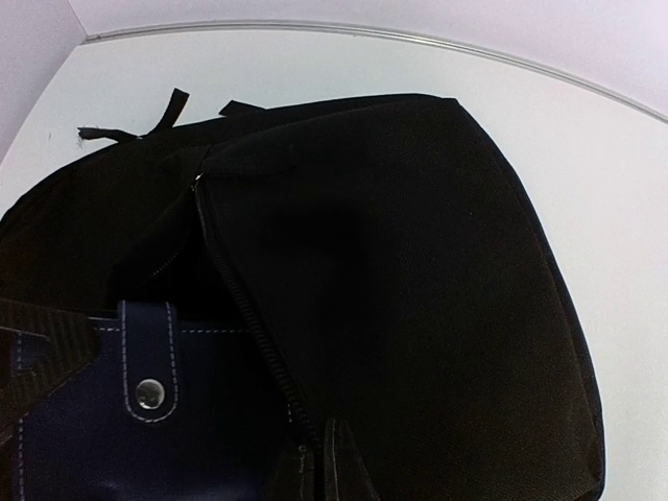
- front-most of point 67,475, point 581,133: Point 67,475
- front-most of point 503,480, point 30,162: Point 503,480
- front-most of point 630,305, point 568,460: Point 568,460
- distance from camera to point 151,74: 39.5 centimetres
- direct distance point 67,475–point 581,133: 52.9 centimetres
